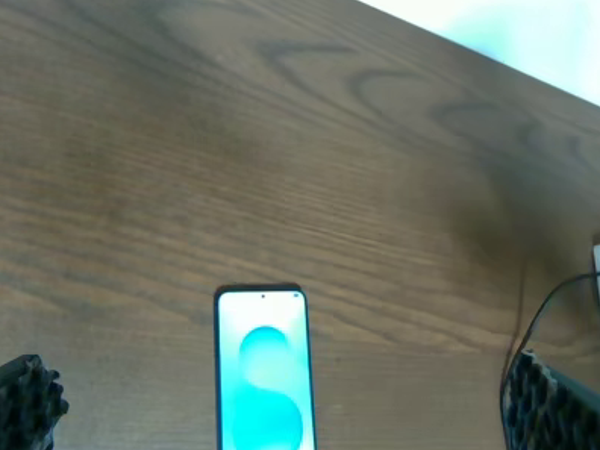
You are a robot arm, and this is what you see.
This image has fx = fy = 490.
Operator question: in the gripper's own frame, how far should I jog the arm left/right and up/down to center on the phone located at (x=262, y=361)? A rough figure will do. Left: 2 centimetres and down: 19 centimetres.
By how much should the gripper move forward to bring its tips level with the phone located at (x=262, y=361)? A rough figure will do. About 21 centimetres.
